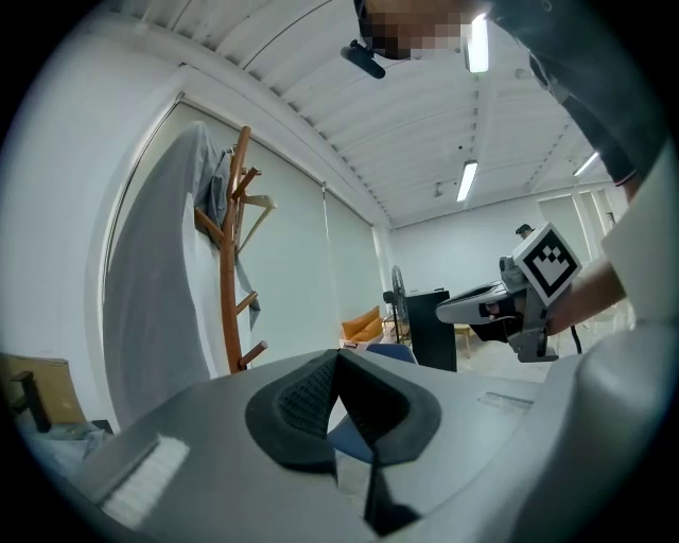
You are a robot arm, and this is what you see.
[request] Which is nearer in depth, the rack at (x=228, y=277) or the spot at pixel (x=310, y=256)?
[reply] rack at (x=228, y=277)
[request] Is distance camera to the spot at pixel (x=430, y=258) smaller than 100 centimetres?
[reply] No.
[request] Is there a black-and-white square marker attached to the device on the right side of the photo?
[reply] Yes, there is.
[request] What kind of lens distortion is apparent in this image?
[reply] Wide-angle fisheye distortion.
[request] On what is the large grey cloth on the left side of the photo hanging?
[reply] The grey cloth is hanging on a wooden coat stand.
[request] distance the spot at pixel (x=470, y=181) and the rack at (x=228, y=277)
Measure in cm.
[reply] 320
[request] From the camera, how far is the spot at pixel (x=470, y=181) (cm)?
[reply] 193
